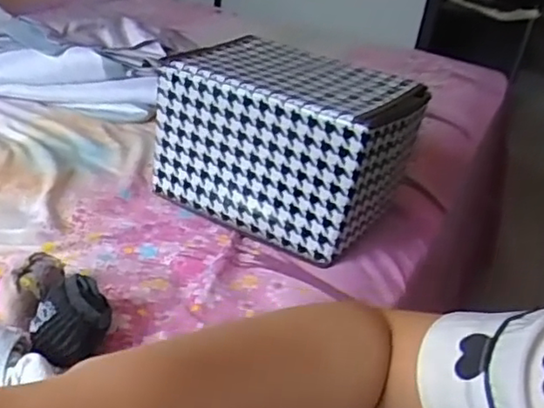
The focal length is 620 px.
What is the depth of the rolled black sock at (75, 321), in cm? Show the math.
Edges: (70, 274), (70, 366)
True size ≈ 7.6 cm
Apparent size = 366 - 274 = 92 px
Depth = focal length × true size / apparent size = 620 × 7.6 / 92 = 51.2 cm
